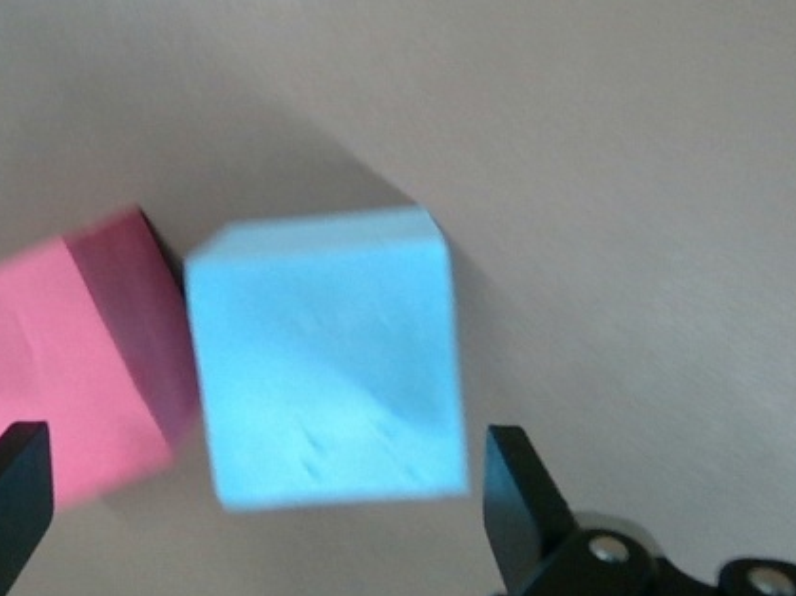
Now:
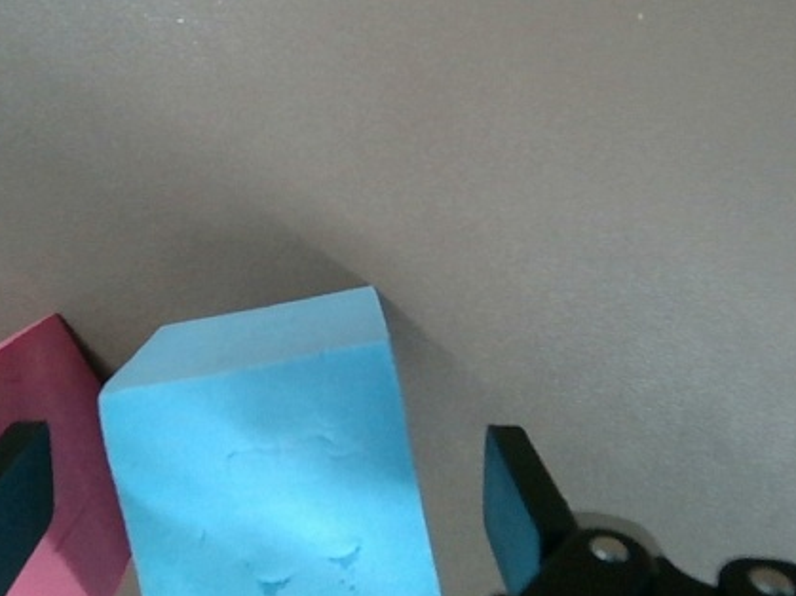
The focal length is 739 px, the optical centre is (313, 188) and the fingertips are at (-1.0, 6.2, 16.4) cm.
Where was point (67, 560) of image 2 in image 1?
[149, 408]
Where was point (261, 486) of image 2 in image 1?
[319, 358]
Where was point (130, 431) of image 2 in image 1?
[210, 298]
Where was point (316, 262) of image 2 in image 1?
[373, 182]
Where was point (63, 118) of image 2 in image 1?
[159, 32]
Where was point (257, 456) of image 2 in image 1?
[318, 332]
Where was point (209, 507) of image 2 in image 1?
[273, 373]
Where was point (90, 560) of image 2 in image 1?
[164, 413]
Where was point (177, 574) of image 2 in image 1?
[240, 424]
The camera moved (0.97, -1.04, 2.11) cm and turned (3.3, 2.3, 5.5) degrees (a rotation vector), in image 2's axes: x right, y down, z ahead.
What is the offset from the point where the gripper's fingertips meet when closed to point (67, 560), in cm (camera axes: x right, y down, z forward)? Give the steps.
Same point in image 1: (149, 408)
Lens distortion: small
With the camera's turn undone = (149, 408) rotated by (-3.3, -2.3, -5.5) degrees = (139, 474)
Disparity in y = 474 − 560 = -86 px
Pixels from centre = 474 − 188 = 286 px
Depth = (focal length × move down − pixels from centre × move ahead) / disparity = (739 × (-1.04) − 286 × 2.11) / (-86) = (-768.56 − 603.46) / (-86) = -1372.02 / (-86) = 16.0 cm
Right of the camera = (x − centre x) × depth / focal length = (67 − 313) × 16.0 / 739 = -5.3 cm
Down from the camera = (y − centre y) × depth / focal length = (560 − 188) × 16.0 / 739 = 8.1 cm
Offset = (right, down, depth) − fingertips = (-5.3, 8.1, 16.0) − (-1.0, 6.2, 16.4) = (-4.3, 1.9, -0.4) cm
Would the fingertips close on that exact spot? maybe
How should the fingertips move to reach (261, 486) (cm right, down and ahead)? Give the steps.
Same point in image 1: (319, 358)
Lens distortion: small
With the camera's turn undone = (319, 358) rotated by (-3.3, -2.3, -5.5) degrees = (308, 403)
Disparity in y = 403 − 486 = -83 px
Pixels from centre = 403 − 188 = 215 px
Depth = (focal length × move down − pixels from centre × move ahead) / disparity = (739 × (-1.04) − 215 × 2.11) / (-83) = (-768.56 − 453.65) / (-83) = -1222.21 / (-83) = 14.7 cm
Right of the camera = (x − centre x) × depth / focal length = (261 − 313) × 14.7 / 739 = -1.0 cm
Down from the camera = (y − centre y) × depth / focal length = (486 − 188) × 14.7 / 739 = 5.9 cm
Offset = (right, down, depth) − fingertips = (-1.0, 5.9, 14.7) − (-1.0, 6.2, 16.4) = (0.0, -0.3, -1.7) cm
Would the fingertips close on that exact spot? yes
